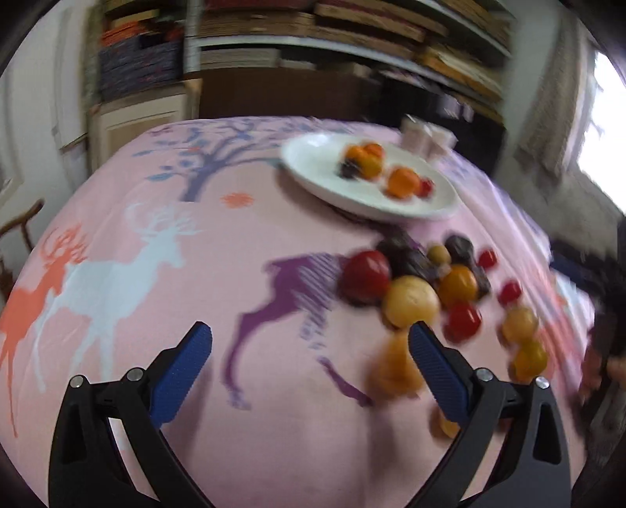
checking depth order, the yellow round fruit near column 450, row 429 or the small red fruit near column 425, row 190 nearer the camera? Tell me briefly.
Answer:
The yellow round fruit is closest.
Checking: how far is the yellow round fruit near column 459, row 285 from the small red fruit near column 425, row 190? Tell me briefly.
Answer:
That's roughly 17.8 cm.
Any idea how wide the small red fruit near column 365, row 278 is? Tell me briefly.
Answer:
Probably around 3.5 cm.
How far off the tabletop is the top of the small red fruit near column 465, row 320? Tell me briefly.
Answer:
It reaches 2.6 cm.
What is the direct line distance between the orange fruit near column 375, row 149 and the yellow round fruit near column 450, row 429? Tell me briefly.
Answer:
Roughly 36.4 cm.
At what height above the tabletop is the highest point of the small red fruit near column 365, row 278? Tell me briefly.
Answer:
It reaches 3.4 cm.
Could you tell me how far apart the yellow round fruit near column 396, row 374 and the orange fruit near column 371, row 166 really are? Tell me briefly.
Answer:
Somewhere around 27.3 cm.
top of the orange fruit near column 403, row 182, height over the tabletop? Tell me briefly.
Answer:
It reaches 4.6 cm.
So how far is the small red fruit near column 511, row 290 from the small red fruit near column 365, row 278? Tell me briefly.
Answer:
It comes to 18.1 cm.
